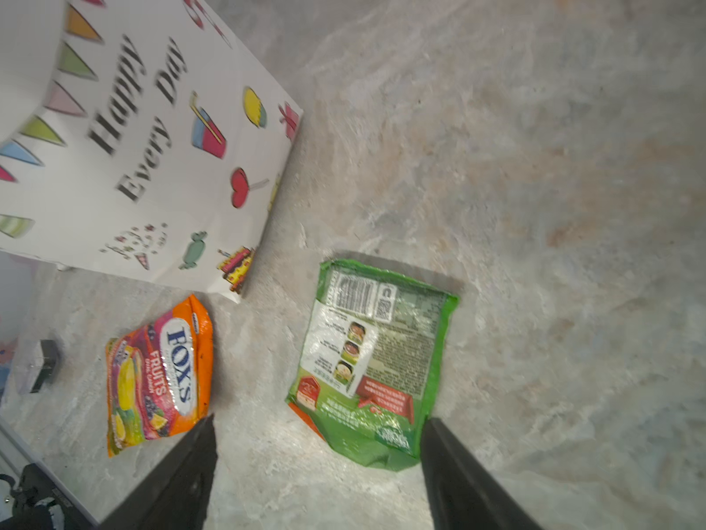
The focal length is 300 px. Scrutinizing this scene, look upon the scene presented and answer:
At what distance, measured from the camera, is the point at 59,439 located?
1.256 feet

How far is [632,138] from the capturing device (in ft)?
0.77

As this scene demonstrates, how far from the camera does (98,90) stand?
14.4cm

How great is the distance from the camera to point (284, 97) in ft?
0.92

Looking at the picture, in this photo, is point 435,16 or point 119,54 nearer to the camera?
point 119,54

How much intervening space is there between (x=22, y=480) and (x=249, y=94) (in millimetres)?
612

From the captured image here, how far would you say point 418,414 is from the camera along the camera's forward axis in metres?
0.24

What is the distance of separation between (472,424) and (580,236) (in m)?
0.15

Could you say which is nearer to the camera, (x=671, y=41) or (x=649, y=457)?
(x=649, y=457)

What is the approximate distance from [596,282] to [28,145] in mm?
348

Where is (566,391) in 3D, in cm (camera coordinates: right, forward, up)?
(14.5, 22.4, -8.2)

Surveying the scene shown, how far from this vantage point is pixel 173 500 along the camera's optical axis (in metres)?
0.06

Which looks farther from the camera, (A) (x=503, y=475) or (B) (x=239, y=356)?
(B) (x=239, y=356)

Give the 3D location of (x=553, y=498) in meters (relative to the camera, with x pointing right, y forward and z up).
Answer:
(0.133, 0.217, -0.147)

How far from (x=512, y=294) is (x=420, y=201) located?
102 mm

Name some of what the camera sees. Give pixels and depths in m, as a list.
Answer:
- green packet (376, 362): 0.254 m

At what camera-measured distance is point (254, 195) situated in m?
0.27

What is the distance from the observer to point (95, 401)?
36.9 centimetres
